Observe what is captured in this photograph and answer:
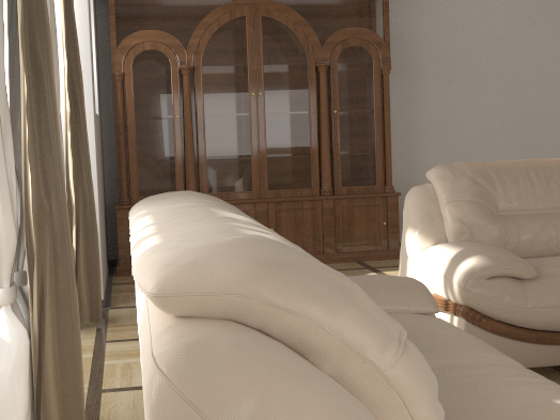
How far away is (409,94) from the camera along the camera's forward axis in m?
8.31

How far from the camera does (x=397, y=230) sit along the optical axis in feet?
25.4

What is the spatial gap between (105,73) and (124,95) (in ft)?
1.87

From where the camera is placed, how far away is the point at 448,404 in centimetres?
203

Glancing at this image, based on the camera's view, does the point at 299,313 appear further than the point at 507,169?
No

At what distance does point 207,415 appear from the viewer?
4.24 feet

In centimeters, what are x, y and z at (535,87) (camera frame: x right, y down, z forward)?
(232, -111, 850)

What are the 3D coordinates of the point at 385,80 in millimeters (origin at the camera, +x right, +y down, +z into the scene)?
(856, -1051, 7666)

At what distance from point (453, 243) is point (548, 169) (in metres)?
0.73

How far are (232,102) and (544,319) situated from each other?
4.20m

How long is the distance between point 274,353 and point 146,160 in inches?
243

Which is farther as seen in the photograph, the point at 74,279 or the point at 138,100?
the point at 138,100

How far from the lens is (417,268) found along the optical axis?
14.1 ft

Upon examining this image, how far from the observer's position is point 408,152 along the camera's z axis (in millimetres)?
8345

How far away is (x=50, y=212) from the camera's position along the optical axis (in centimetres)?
304

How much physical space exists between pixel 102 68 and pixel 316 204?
211 centimetres

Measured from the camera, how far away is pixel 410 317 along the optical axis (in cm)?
295

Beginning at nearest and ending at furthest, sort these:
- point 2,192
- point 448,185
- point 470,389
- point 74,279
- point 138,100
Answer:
point 470,389 → point 2,192 → point 74,279 → point 448,185 → point 138,100

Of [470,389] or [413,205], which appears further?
[413,205]

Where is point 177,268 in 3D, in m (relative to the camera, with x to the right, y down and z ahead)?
(-0.15, 0.09, 1.43)

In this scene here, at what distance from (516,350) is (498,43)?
5.13 m

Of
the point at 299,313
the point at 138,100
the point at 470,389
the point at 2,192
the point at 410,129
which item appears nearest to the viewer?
the point at 299,313

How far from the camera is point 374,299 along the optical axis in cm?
312
